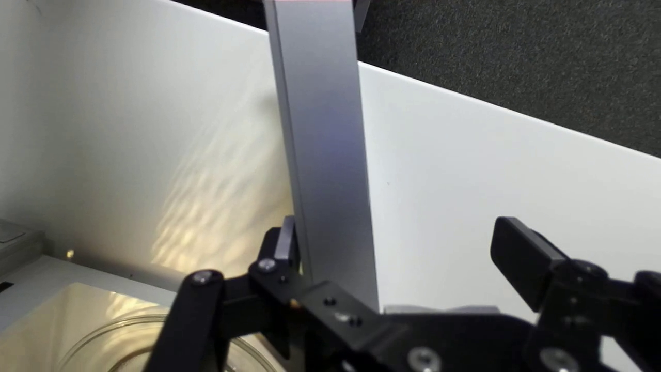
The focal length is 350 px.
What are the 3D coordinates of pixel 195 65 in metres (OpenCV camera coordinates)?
(-0.131, -0.121, 0.356)

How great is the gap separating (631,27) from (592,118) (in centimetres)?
31.8

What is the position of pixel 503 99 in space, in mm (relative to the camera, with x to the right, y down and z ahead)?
(643, -308, 1274)

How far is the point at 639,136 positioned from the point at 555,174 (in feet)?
4.35

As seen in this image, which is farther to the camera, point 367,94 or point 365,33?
point 365,33

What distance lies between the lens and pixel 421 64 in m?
1.24

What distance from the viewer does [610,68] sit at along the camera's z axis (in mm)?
1256

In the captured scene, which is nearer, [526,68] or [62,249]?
[62,249]

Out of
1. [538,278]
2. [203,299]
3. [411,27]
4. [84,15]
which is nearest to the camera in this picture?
[203,299]

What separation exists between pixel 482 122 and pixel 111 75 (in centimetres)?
38.5

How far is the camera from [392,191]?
1.274 feet

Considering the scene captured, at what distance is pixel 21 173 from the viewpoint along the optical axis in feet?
1.25

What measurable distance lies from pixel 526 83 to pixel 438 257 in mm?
1129

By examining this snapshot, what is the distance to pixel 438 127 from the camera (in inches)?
14.70

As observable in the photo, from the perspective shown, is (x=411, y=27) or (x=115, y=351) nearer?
(x=115, y=351)

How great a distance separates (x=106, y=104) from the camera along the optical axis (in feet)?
1.20

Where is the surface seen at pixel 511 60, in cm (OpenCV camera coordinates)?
(65.3, -44.0, 124.1)

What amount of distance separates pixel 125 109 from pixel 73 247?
6.83 inches

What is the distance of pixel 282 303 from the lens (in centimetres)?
9.8

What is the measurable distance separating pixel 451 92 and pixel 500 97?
1.06 meters

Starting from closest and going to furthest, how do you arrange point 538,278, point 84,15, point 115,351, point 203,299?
point 203,299, point 538,278, point 84,15, point 115,351

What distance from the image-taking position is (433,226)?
1.309 feet

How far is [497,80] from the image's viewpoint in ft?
4.12
